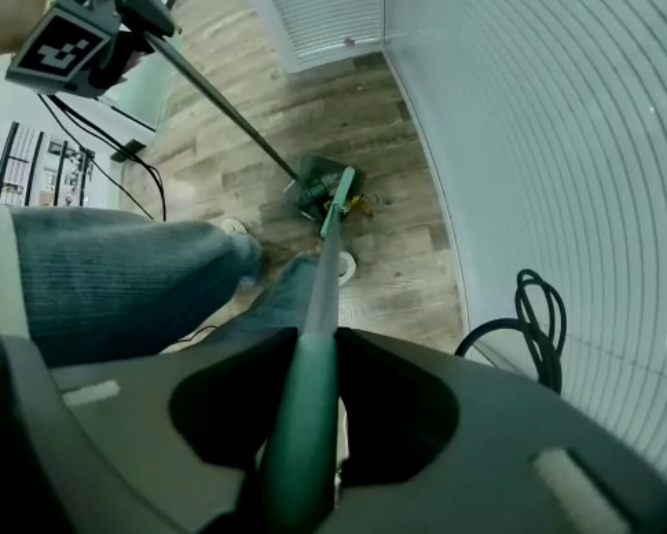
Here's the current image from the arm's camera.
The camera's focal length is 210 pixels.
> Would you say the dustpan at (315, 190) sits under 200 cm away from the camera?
yes
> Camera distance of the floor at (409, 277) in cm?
75.5
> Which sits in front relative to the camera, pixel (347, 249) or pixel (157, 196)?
pixel (347, 249)
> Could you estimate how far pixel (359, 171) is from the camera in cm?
74.1
